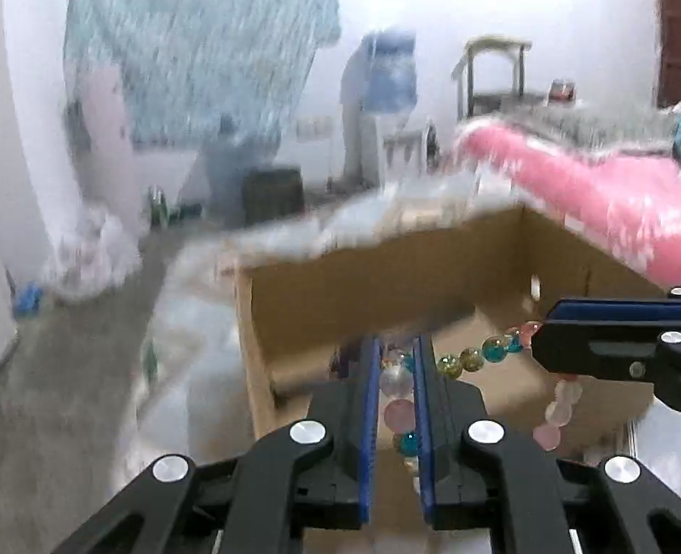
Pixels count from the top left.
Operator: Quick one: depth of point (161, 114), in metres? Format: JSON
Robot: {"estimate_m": 1.89}
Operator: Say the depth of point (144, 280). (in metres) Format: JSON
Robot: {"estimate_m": 1.59}
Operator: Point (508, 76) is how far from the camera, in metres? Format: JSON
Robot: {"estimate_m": 2.15}
